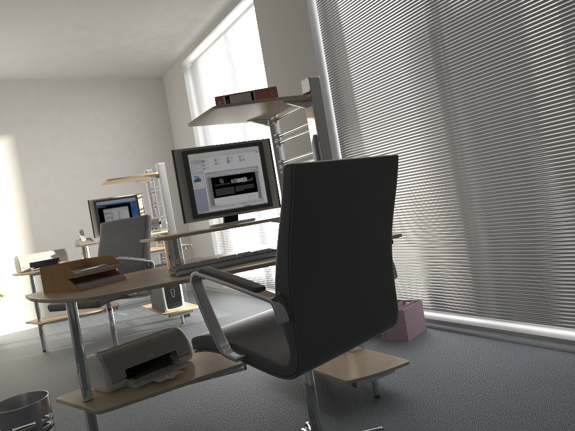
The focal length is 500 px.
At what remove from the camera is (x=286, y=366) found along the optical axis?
4.61 feet

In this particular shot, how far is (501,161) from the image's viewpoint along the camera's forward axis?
2.71 m

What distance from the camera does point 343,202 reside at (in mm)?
1448

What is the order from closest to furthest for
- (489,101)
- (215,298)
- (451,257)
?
(489,101)
(451,257)
(215,298)

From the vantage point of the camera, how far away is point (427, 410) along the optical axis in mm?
2072

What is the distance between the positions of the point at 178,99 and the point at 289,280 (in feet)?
18.6

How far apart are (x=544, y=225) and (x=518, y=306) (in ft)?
1.62

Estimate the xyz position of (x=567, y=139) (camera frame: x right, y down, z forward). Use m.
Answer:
(1.34, -0.37, 2.39)

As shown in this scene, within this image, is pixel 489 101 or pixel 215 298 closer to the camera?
pixel 489 101

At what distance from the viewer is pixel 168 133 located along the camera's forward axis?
695 cm

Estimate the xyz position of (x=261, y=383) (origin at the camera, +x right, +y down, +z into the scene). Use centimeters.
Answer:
(-14, 92, 272)

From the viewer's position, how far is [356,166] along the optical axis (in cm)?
146

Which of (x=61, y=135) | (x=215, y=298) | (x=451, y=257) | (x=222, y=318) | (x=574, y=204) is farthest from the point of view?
(x=61, y=135)

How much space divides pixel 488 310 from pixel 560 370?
27.6 inches

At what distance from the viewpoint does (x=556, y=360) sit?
7.76 ft

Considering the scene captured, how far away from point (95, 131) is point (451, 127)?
16.3 feet

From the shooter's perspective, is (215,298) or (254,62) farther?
(215,298)

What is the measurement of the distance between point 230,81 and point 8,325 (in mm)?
3842

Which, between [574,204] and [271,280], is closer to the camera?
[574,204]

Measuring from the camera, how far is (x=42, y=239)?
19.9ft

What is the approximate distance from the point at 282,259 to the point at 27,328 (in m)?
5.62

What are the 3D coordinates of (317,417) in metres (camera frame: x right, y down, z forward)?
(0.10, 0.69, 1.69)

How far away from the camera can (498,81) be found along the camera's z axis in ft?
8.69
